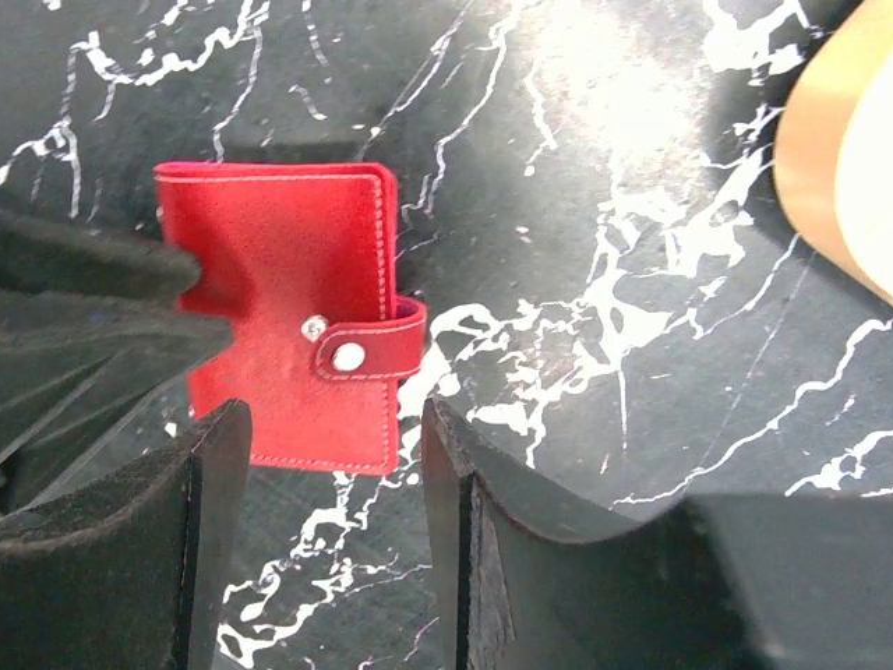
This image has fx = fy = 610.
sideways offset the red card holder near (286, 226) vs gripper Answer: 1.5 centimeters to the left, approximately.
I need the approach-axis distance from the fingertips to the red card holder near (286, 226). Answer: 6.2 centimeters from the fingertips.
